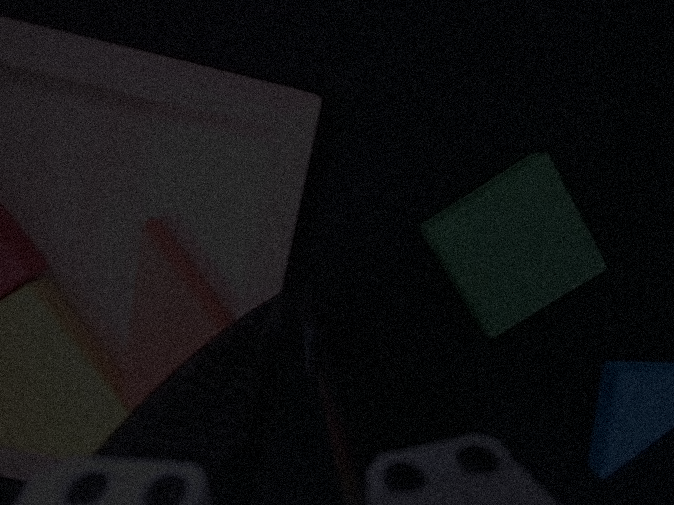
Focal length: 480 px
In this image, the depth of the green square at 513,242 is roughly 12.0cm.
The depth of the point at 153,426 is 8.4cm.
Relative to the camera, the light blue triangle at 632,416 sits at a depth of 13.2cm.
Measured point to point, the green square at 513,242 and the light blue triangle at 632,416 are 6.2cm apart.
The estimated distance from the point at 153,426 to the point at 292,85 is 8.4cm.
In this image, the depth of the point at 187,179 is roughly 12.4cm.
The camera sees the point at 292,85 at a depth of 12.1cm.
